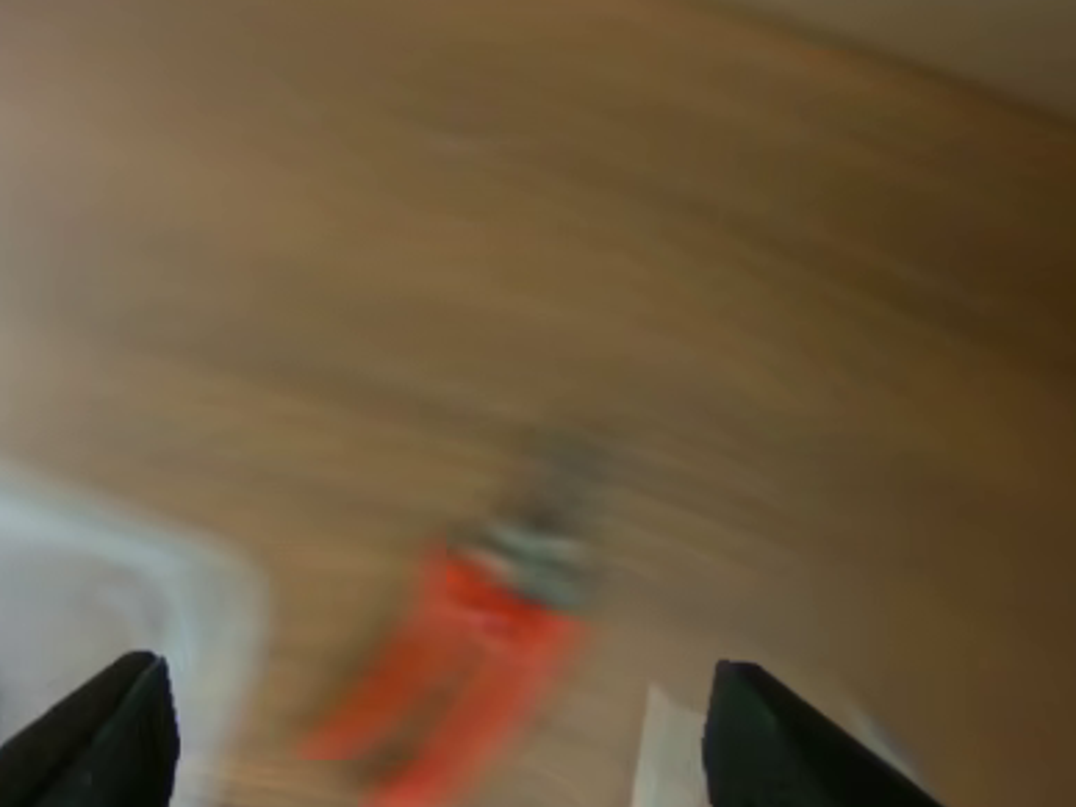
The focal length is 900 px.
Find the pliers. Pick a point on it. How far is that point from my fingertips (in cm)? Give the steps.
Where the fingertips would meet: at (436, 699), depth ≈ 9.5 cm
Pliers: at (492, 622), depth ≈ 35.8 cm
Forward = object depth − fingertip depth = 35.8 − 9.5 = 26.3 cm
Right of the fingertips ≈ 2.2 cm
Down from the fingertips ≈ 6.6 cm
Straight-line distance = √(forward² + right² + down²) = √(26.3² + 2.2² + 6.6²) = 27.2 cm
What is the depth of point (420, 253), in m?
0.393
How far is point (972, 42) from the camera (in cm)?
44.2
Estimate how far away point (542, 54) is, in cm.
42.7
